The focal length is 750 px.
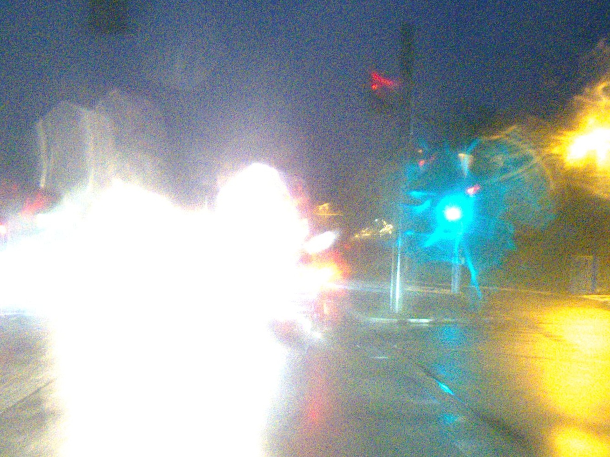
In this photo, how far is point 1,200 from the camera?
2703cm

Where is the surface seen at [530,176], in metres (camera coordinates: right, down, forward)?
(12.48, -2.75, 42.19)

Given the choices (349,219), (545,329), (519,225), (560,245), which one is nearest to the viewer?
(545,329)

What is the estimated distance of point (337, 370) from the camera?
9223mm

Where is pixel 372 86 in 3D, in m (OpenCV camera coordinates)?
(1.95, -3.94, 22.04)

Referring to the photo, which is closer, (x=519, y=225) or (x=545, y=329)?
(x=545, y=329)

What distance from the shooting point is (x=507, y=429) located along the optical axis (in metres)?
6.50

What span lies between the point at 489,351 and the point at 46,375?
607cm

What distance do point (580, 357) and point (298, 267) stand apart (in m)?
4.45

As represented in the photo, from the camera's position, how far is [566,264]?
31762 millimetres

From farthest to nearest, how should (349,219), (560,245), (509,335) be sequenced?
(349,219) > (560,245) > (509,335)

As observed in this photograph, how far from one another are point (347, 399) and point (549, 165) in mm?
39538

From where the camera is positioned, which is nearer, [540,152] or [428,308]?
[428,308]

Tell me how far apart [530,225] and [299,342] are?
94.8 feet

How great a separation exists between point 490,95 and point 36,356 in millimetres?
18352

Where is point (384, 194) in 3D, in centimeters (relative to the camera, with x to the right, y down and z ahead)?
(178, -73, 1694)

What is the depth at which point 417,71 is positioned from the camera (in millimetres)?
16391

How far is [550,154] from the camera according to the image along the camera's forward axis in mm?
40732

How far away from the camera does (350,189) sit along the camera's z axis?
65.8m

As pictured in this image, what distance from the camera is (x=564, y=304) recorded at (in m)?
20.7

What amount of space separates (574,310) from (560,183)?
25.1m

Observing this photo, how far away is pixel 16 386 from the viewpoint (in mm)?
7831
